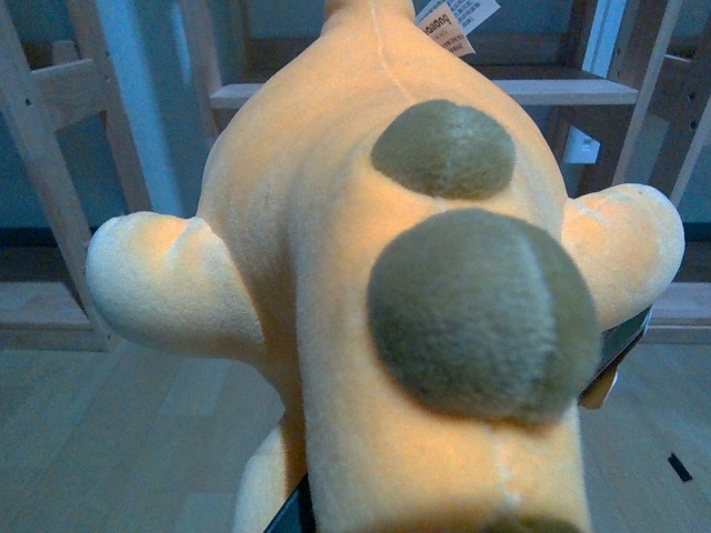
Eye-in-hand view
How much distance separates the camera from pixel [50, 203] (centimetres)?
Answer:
79.7 cm
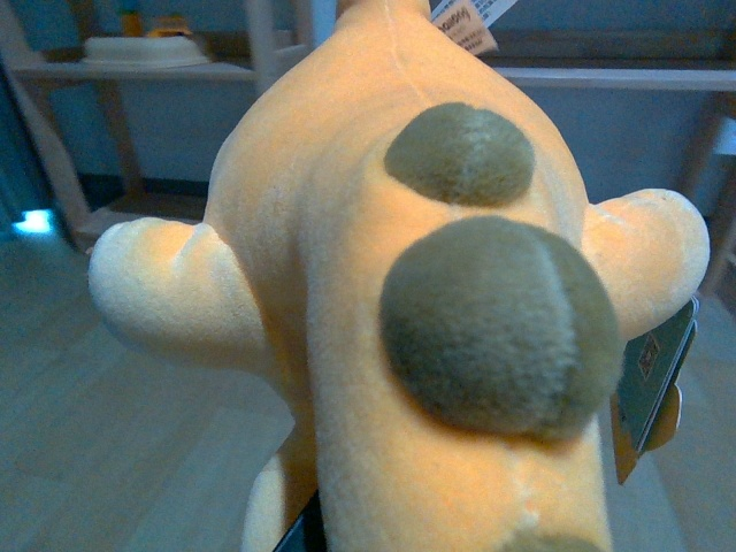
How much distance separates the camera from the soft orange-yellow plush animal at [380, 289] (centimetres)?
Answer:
5.4 cm
